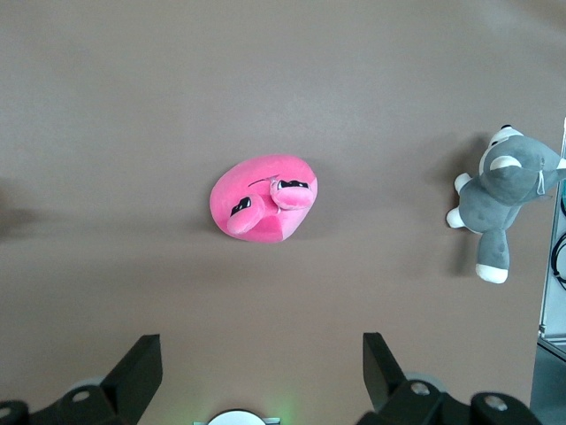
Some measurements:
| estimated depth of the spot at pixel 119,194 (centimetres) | 63.8 |
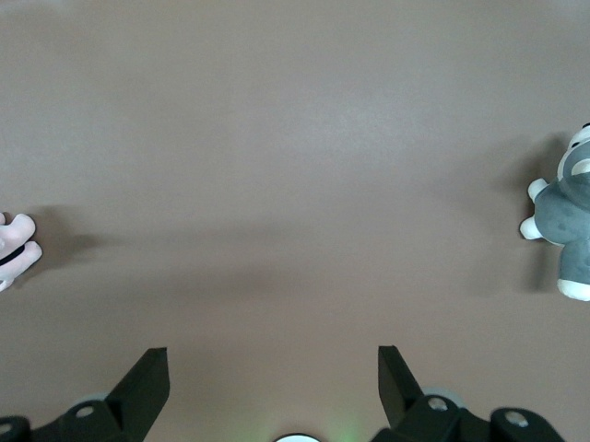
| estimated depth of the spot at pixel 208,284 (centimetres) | 68.6 |
